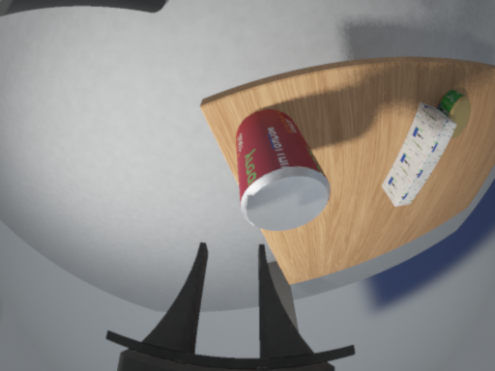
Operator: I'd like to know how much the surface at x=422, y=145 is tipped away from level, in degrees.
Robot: 90
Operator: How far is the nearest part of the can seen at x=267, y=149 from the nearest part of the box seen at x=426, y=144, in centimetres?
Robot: 19.8
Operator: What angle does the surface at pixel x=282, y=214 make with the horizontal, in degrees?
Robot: 0
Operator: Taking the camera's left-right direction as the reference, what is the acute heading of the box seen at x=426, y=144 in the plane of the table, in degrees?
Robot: 90
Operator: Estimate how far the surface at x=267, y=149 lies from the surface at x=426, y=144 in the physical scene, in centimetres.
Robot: 25.3
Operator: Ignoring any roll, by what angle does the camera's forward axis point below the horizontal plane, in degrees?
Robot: 46
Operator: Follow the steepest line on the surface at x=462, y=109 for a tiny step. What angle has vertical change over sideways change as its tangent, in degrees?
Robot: 0
